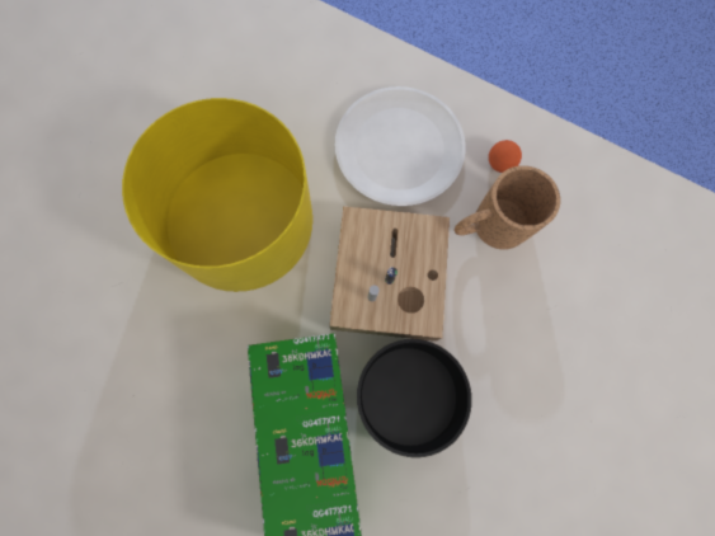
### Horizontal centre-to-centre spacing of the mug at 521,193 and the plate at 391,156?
around 160 mm

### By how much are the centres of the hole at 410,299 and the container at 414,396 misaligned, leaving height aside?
around 105 mm

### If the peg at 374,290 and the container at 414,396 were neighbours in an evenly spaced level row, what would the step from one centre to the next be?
around 116 mm

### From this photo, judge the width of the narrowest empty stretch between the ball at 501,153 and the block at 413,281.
around 94 mm

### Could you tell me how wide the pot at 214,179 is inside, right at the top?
around 178 mm

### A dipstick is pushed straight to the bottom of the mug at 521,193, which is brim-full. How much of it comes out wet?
around 80 mm

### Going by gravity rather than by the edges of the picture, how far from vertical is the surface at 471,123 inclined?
around 90°

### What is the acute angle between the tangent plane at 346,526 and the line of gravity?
around 90°

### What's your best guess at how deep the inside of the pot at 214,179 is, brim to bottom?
around 115 mm

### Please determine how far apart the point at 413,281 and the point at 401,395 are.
around 130 mm

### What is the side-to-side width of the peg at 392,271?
around 11 mm

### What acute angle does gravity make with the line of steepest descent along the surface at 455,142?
around 64°

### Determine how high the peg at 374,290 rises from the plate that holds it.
around 40 mm

